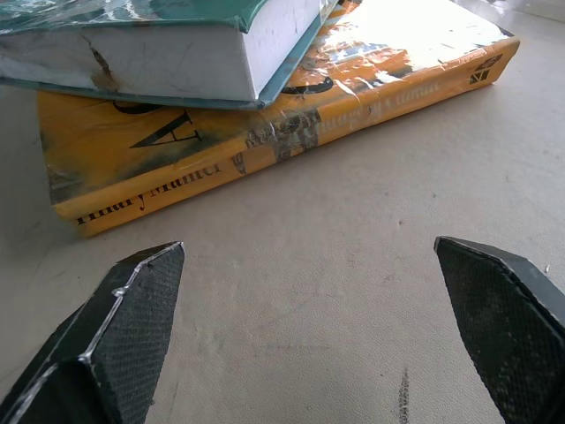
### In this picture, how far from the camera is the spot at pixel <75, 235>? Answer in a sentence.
The spot at pixel <75, 235> has a depth from the camera of 0.159m.

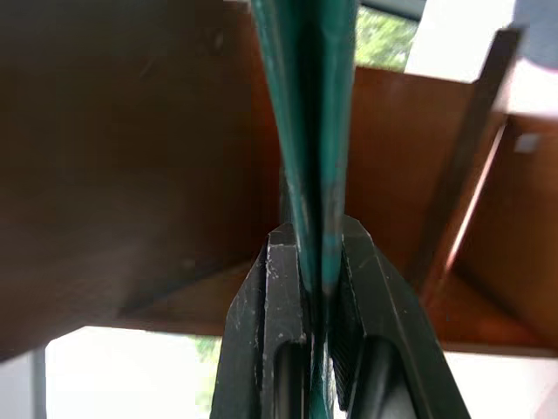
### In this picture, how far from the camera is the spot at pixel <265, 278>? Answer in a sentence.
The spot at pixel <265, 278> has a depth from the camera of 0.071m.

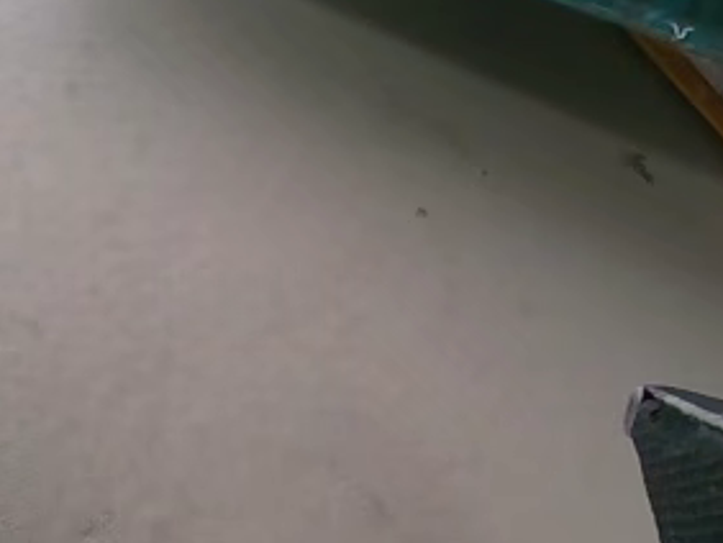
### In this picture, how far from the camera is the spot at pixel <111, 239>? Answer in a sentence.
The spot at pixel <111, 239> has a depth from the camera of 0.179m.

